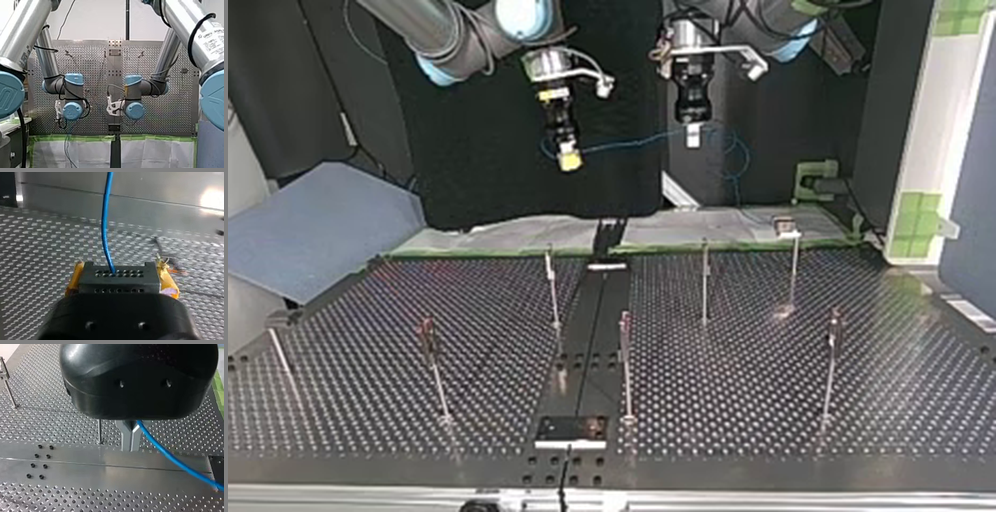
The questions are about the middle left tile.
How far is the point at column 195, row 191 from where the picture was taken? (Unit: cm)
Around 40.1 cm.
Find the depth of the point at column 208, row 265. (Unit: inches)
Around 17.7 in.
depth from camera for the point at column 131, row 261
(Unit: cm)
Around 46.2 cm.
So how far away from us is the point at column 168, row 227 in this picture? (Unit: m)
Around 0.430 m.
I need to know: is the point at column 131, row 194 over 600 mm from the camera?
No.
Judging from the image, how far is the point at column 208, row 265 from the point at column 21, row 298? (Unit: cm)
Around 44.3 cm.
